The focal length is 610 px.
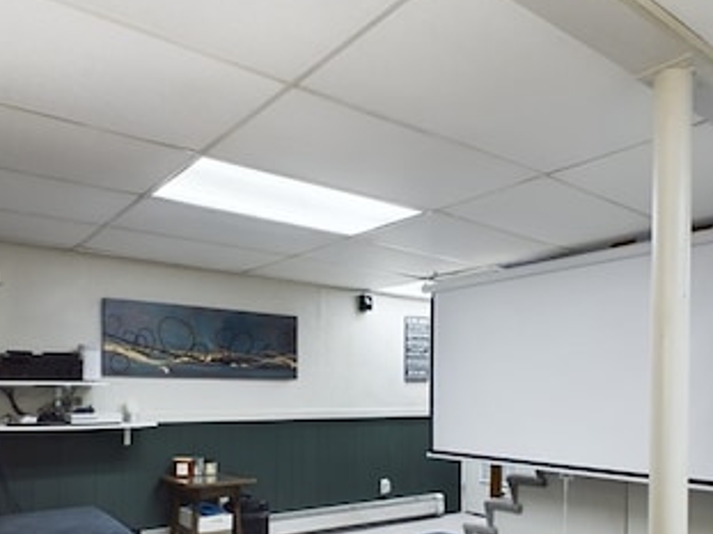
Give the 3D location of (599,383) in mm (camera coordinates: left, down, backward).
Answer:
(-1506, 757, -3872)

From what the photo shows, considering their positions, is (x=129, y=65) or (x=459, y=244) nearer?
(x=129, y=65)

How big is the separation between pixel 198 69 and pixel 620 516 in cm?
390

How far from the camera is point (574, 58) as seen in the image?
6.72ft

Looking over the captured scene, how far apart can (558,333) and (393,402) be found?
8.06 ft

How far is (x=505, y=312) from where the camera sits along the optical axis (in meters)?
4.50

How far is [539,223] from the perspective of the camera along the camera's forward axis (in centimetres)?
380

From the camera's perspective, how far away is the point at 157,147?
8.57 ft

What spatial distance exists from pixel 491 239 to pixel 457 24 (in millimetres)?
2424

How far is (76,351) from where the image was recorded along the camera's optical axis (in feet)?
13.8

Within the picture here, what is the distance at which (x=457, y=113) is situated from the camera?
2381 mm

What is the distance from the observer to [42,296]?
4.27 m

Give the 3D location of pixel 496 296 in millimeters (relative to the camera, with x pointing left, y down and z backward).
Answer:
(-1007, 254, -4588)

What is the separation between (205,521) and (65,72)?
3267 millimetres

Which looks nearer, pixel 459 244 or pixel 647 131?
pixel 647 131

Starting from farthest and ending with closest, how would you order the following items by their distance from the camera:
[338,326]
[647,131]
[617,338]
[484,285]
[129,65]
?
[338,326] → [484,285] → [617,338] → [647,131] → [129,65]

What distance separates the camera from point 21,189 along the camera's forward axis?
3.08 metres

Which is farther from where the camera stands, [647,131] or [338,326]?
[338,326]

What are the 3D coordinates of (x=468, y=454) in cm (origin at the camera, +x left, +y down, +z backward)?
(-85, 145, -455)

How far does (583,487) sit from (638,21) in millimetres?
3501

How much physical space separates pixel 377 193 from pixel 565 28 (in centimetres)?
152

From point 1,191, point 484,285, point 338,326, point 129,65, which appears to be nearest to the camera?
point 129,65

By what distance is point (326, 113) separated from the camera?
2356 mm
